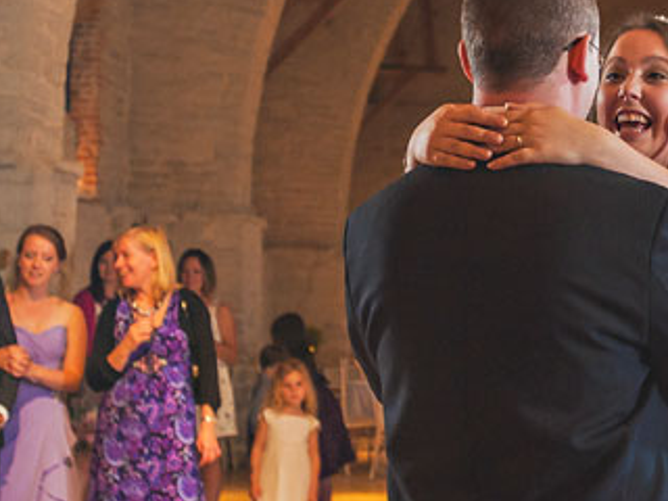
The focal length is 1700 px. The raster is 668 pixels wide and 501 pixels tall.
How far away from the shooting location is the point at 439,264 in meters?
1.62

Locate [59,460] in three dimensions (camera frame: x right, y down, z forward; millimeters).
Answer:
(-873, 666, 5571)

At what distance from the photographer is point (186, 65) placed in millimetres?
13038

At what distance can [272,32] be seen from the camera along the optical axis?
13.2 meters

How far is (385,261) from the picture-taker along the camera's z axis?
5.45 ft

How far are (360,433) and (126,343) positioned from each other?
32.5 feet

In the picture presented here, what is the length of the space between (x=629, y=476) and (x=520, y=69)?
1.40 feet

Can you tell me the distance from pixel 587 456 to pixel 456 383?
14 centimetres

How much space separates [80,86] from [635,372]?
11240mm

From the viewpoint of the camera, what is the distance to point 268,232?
52.8ft

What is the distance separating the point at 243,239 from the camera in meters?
13.3

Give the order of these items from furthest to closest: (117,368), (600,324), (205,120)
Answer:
(205,120) → (117,368) → (600,324)

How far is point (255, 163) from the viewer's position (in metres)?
16.2

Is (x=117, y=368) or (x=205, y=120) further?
(x=205, y=120)

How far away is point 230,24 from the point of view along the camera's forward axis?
12945 mm

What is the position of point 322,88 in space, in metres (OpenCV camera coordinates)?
(-0.11, -1.53, 16.03)

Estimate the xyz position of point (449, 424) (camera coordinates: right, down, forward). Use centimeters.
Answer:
(11, 16, 161)

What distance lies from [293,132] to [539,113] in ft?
47.7

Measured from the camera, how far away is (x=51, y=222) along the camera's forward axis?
8.36 meters

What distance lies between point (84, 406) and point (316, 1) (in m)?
6.39

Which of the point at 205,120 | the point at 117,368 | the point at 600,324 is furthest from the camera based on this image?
the point at 205,120

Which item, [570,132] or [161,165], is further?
[161,165]

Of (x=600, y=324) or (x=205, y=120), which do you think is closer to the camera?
(x=600, y=324)
